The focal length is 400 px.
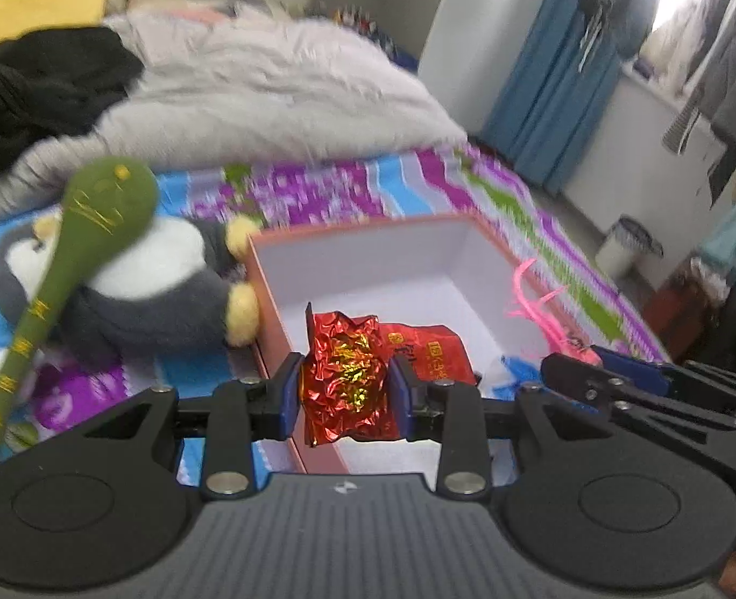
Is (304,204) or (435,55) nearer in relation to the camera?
(304,204)

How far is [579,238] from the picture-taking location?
2.030m

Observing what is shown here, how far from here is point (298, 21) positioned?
1.036 metres

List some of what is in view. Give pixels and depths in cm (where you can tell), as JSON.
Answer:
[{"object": "grey fluffy blanket", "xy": [262, 88]}, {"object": "bin", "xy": [628, 249], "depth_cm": 174.8}, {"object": "crinkled red foil packet", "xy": [348, 384], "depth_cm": 14.0}, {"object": "striped bedsheet", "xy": [327, 190], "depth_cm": 62.7}, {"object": "green plush spoon-shaped toy", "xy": [96, 222], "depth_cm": 30.1}]

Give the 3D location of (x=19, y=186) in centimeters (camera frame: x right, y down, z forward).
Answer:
(-47.4, -14.5, 37.8)

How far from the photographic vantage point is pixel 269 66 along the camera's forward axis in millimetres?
816

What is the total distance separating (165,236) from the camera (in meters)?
0.359

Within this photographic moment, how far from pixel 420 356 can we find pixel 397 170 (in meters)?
0.625

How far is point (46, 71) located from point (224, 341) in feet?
2.264

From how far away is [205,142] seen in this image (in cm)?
53.0

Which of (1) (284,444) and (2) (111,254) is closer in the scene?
(2) (111,254)

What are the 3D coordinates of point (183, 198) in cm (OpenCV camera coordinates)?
(-26.8, -14.4, 52.8)

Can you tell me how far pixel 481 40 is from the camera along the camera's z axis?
1.734m

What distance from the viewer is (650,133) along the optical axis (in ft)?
5.337

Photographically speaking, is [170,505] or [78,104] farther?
[78,104]

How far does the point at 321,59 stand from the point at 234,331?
2.911 ft

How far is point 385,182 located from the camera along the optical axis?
0.710 m

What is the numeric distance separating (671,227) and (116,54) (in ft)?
8.016
